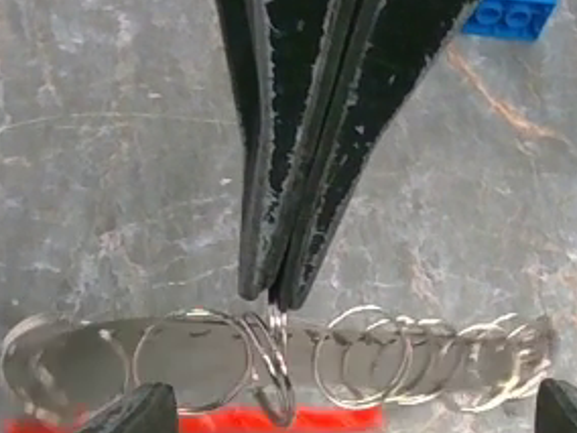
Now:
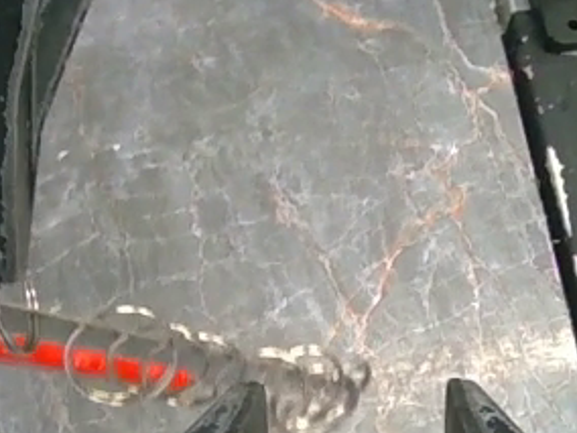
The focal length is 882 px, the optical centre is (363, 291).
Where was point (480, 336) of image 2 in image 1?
out of view
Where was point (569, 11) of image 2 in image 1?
out of view
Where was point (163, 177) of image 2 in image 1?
hidden
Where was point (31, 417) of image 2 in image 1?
hidden
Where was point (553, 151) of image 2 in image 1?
out of view
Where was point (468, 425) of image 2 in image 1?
on the gripper
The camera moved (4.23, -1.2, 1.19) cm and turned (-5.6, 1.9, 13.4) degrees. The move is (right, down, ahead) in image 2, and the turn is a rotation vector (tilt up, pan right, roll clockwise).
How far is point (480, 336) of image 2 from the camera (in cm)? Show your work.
In image 1: out of view, so can't triangulate
Depth by eye ≈ 39.2 cm
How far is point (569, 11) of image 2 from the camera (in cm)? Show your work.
In image 1: out of view, so can't triangulate
Depth by eye ≈ 44.4 cm
